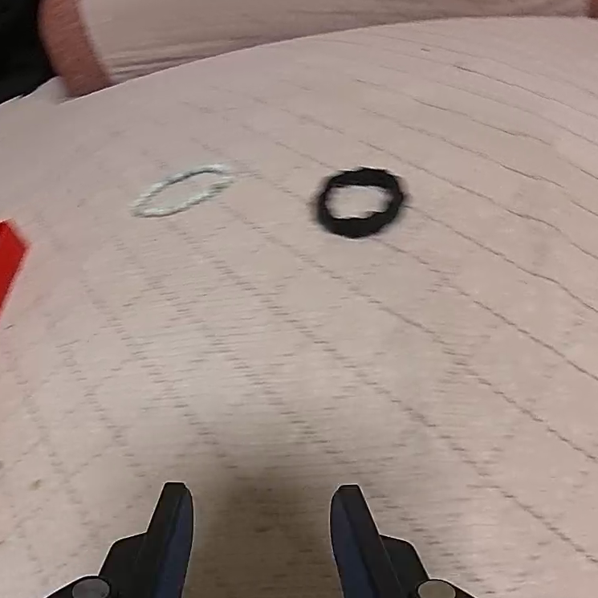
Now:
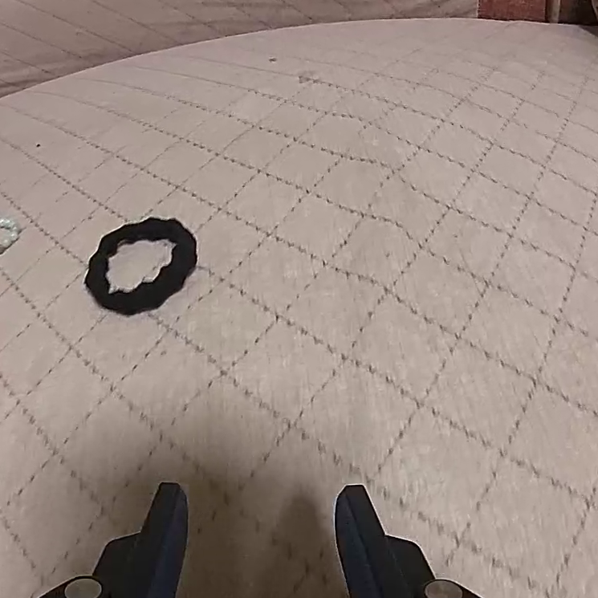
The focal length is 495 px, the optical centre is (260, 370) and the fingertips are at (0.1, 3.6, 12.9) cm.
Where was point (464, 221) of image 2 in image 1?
out of view
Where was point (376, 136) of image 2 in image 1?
[530, 118]
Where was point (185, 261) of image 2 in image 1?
[398, 200]
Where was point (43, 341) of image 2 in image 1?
[280, 256]
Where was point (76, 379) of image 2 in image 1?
[318, 284]
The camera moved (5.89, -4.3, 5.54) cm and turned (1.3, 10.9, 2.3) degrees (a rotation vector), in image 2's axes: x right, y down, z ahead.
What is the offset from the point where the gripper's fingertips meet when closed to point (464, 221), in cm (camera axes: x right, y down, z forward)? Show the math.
In image 1: out of view, so can't triangulate
Depth ≈ 21.4 cm
Right of the camera ≈ 9.7 cm
Down from the camera ≈ -7.1 cm
From the fingertips = (right, down, depth) - fingertips = (9.7, -7.1, 21.4) - (0.1, 3.6, 12.9) = (9.6, -10.7, 8.5) cm
Would closing now pinch that exact spot? no
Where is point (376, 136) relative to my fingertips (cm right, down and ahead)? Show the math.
In image 1: (530, 118)
Lens distortion: too large to triangulate
Depth ≈ 25.9 cm
Right of the camera ≈ 6.8 cm
Down from the camera ≈ -13.6 cm
From the fingertips = (right, down, depth) - fingertips = (6.8, -13.6, 25.9) - (0.1, 3.6, 12.9) = (6.7, -17.2, 13.0) cm
Would closing now pinch that exact spot? no
